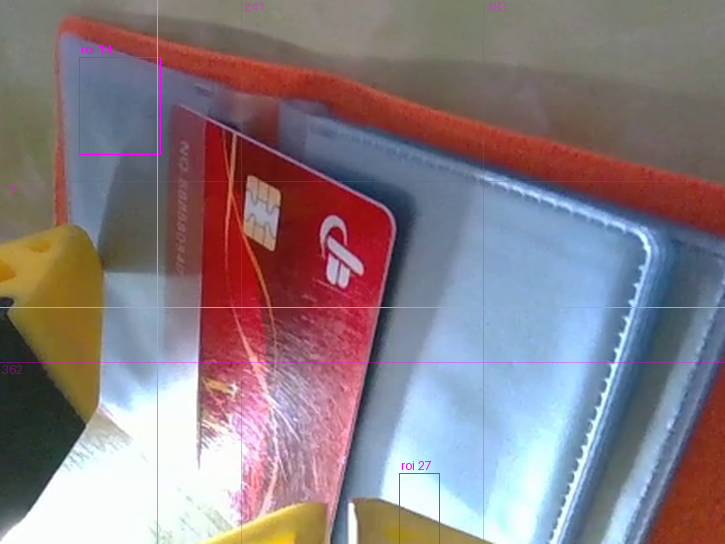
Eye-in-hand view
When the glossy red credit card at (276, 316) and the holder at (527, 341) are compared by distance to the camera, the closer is the holder.
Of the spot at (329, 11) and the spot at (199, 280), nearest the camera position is the spot at (329, 11).
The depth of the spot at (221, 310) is 130 mm.
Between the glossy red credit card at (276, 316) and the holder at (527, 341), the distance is 47 mm.
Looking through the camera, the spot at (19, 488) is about 126 mm away.
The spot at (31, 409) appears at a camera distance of 121 mm.
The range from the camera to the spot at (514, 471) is 100 mm.
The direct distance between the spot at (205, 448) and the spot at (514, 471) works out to 76 mm.
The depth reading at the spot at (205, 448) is 148 mm.
